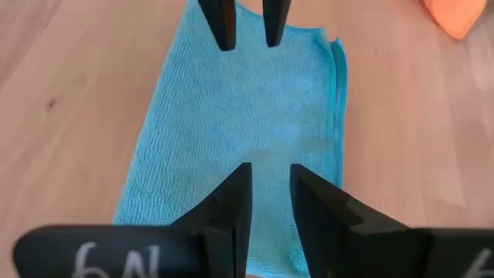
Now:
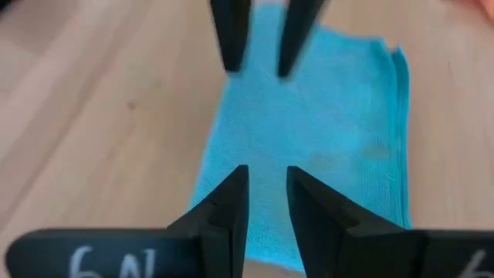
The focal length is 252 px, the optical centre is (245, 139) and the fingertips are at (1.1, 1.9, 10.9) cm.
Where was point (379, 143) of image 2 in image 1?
[317, 135]
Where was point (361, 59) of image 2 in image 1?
[302, 51]
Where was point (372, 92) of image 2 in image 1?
[312, 83]
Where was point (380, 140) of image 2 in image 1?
[318, 132]
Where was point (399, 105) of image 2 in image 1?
[337, 96]
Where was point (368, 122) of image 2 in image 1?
[307, 114]
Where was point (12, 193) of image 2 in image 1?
out of view
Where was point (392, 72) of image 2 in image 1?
[332, 63]
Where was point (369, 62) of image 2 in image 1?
[309, 54]
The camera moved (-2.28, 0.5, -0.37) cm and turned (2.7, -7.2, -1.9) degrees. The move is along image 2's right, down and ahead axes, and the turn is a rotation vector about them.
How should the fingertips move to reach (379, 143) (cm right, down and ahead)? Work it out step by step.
Same point in image 1: (317, 135)
Lens distortion: small
Without the rotation = (317, 135) rotated by (-2.7, 7.2, 1.9) degrees = (353, 150)
Parallax in x = 353 - 379 = -26 px
Pixels from centre = 353 - 245 = 108 px
Depth = (focal length * move right - pixels from centre * move ahead) / parallax = (252 * (-2.28) - 108 * (-0.37)) / (-26) = (-574.56 - (-39.96)) / (-26) = -534.6 / (-26) = 20.6 cm
Right of the camera = (x - centre x) * depth / focal length = (379 - 245) * 20.6 / 252 = 11.0 cm
Down from the camera = (y - centre y) * depth / focal length = (143 - 139) * 20.6 / 252 = 0.3 cm
From the fingertips = (right, down, depth) - fingertips = (11.0, 0.3, 20.6) - (1.1, 1.9, 10.9) = (9.9, -1.6, 9.7) cm
Between the fingers? no
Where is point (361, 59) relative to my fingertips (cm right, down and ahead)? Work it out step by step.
Same point in image 1: (302, 51)
Lens distortion: small
Without the rotation = (302, 51) rotated by (-2.7, 7.2, 1.9) degrees = (338, 64)
Parallax in x = 338 - 361 = -23 px
Pixels from centre = 338 - 245 = 93 px
Depth = (focal length * move right - pixels from centre * move ahead) / parallax = (252 * (-2.28) - 93 * (-0.37)) / (-23) = (-574.56 - (-34.41)) / (-23) = -540.15 / (-23) = 23.5 cm
Right of the camera ≈ 10.9 cm
Down from the camera ≈ -7.6 cm
From the fingertips = (right, down, depth) - fingertips = (10.9, -7.6, 23.5) - (1.1, 1.9, 10.9) = (9.8, -9.5, 12.6) cm
Between the fingers? no
